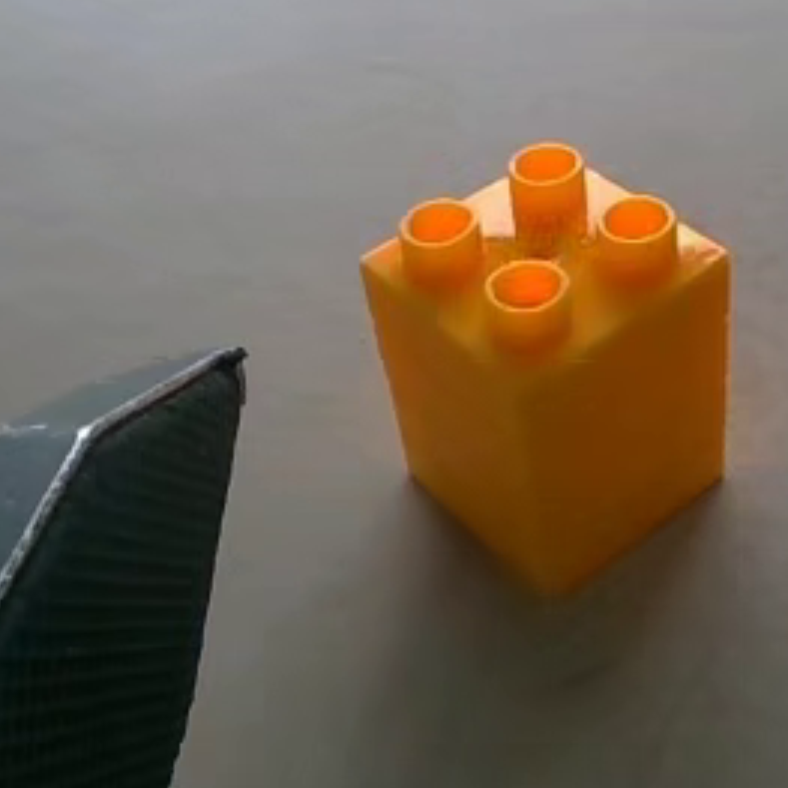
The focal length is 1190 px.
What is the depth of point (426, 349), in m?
0.144
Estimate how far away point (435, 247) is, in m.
0.138
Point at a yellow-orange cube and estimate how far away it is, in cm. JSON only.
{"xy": [546, 310], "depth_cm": 12.9}
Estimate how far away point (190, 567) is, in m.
0.087
